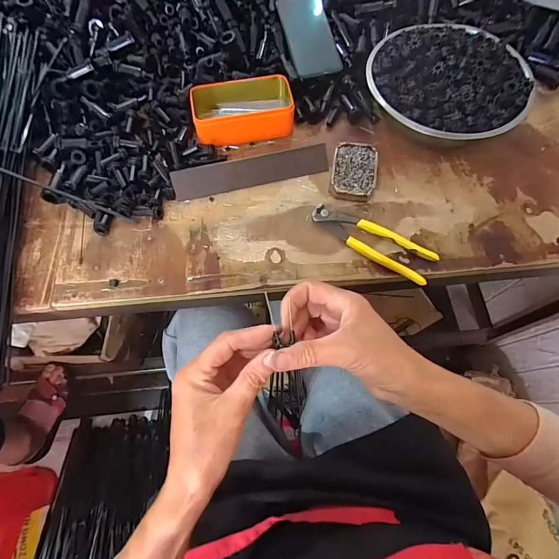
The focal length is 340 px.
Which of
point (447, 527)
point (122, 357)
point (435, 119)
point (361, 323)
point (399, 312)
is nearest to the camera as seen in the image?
point (361, 323)

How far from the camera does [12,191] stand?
44.2cm

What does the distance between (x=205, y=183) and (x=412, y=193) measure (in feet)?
0.944

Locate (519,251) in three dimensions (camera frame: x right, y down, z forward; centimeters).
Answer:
(30.4, -3.5, 42.5)

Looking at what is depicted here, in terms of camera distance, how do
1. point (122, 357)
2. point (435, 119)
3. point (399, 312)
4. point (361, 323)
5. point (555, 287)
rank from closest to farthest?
point (361, 323) < point (435, 119) < point (555, 287) < point (122, 357) < point (399, 312)

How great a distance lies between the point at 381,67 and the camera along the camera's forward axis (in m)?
0.473

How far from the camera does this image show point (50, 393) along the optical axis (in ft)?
2.873

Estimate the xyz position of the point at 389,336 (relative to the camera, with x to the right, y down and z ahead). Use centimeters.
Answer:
(8.9, 4.6, 27.2)

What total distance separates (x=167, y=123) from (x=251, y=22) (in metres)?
0.216

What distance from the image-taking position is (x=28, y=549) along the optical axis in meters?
0.903

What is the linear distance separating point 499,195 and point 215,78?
17.03 inches

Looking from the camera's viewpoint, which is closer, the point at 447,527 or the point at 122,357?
the point at 447,527

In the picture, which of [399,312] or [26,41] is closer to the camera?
[26,41]

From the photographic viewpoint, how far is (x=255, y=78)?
0.501 m

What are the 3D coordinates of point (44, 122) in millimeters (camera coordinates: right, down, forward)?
(-348, -234, 506)

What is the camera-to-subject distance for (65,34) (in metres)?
0.525

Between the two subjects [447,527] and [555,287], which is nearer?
[447,527]

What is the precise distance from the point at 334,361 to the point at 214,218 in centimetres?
28.1

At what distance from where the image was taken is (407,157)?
492mm

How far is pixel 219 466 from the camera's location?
0.253 m

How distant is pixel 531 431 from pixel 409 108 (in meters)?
0.393

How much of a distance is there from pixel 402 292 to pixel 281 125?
80.0 centimetres

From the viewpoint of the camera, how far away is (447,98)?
454 mm
